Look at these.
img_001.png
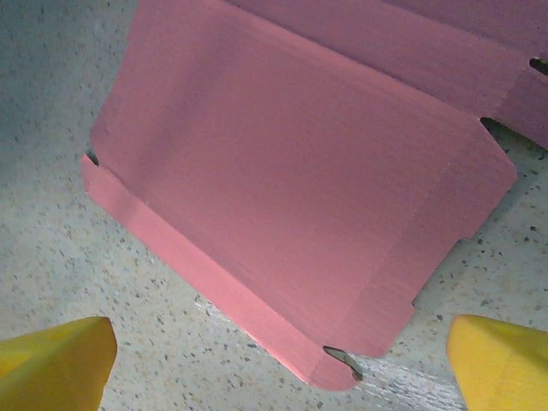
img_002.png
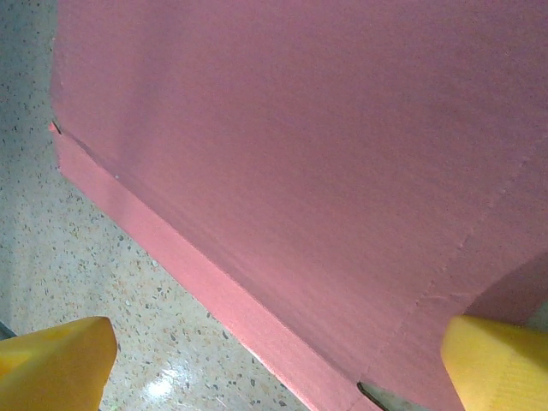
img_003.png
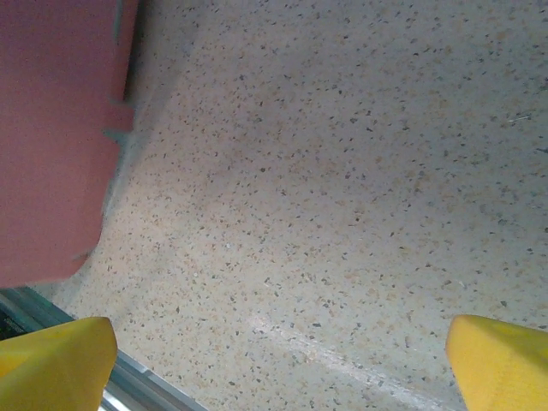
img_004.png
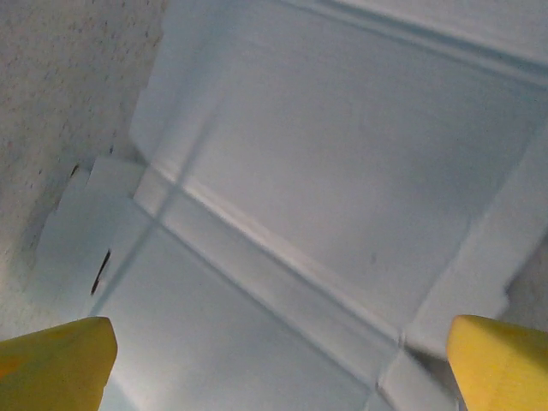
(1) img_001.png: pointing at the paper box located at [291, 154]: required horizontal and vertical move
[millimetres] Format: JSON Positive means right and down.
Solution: {"right_mm": 7, "down_mm": -17}
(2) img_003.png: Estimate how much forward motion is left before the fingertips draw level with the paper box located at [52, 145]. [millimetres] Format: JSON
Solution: {"value_mm": 188}
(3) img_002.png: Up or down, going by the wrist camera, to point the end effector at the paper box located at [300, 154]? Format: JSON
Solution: {"value": "up"}
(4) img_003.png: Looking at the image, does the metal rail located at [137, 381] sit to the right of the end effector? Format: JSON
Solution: {"value": false}
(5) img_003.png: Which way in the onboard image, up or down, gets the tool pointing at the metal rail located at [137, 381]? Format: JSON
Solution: {"value": "down"}
